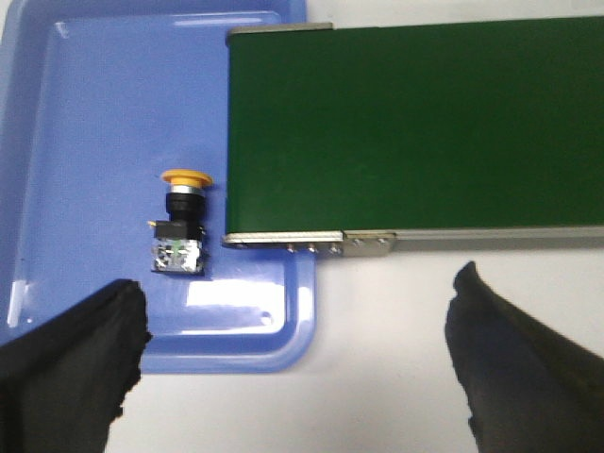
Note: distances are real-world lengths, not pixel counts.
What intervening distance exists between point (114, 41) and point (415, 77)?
276mm

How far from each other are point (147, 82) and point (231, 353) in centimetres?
24.5

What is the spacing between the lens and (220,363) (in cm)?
31.9

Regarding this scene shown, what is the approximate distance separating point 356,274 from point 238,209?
109 millimetres

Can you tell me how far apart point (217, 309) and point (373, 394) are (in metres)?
0.129

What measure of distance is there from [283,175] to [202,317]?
0.424ft

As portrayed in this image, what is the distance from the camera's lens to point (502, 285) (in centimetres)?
34.6

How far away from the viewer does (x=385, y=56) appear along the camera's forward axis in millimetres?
330

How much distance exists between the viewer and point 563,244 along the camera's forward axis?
0.349 meters

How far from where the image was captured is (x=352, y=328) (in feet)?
1.121

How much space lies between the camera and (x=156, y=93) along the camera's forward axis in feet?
1.336

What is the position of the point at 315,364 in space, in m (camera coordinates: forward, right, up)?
(0.336, 0.009, -0.115)

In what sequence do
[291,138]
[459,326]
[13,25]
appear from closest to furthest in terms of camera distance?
[459,326] → [291,138] → [13,25]

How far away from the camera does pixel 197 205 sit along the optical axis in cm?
35.2

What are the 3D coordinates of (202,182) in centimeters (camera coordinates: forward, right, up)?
(36.0, -7.8, 1.8)

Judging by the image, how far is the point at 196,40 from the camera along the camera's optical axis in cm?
41.9

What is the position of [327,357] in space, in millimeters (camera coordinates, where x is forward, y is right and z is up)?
(337, 18, -110)

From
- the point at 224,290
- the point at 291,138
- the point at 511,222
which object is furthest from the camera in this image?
the point at 224,290

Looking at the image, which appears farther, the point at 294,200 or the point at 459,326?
the point at 294,200

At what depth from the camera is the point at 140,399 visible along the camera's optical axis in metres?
0.336

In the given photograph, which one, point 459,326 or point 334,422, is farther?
point 334,422

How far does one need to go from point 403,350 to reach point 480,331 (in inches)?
10.08

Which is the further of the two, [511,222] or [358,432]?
[358,432]
